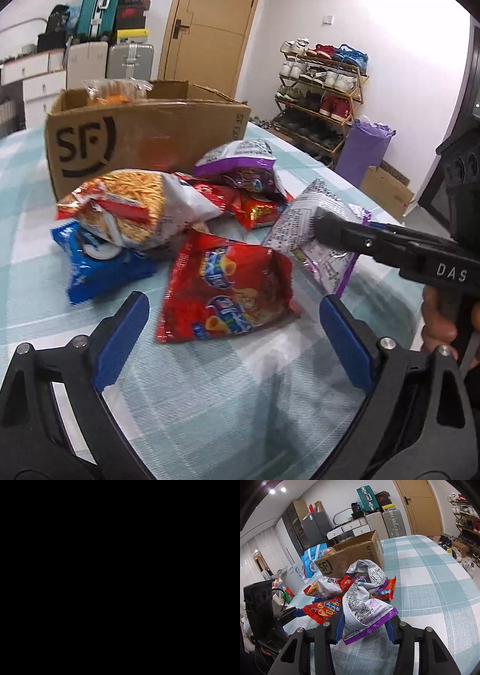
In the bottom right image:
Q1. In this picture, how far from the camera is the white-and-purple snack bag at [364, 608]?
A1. 4.0 inches

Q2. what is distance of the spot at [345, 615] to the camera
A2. 4.0 inches

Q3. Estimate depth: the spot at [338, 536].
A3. 89.3 inches

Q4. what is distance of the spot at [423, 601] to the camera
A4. 6.3 inches

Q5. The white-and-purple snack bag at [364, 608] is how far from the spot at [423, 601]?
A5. 5.4 inches

